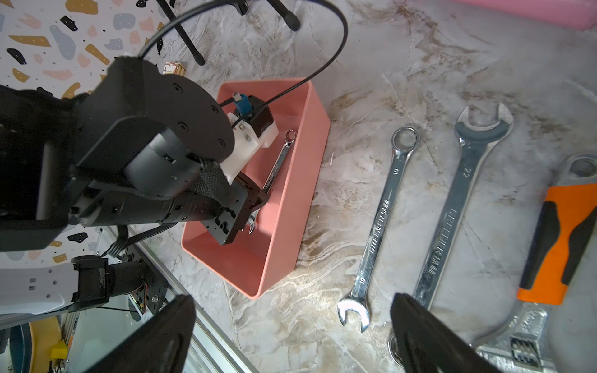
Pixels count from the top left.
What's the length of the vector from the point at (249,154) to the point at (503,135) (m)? approximately 0.250 meters
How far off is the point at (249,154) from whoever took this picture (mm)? approximately 228 millimeters
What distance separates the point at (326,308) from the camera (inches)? approximately 10.5 inches
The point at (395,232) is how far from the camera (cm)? approximately 23.7 centimeters
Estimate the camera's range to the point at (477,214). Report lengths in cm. approximately 20.3 centimeters
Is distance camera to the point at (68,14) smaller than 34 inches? yes
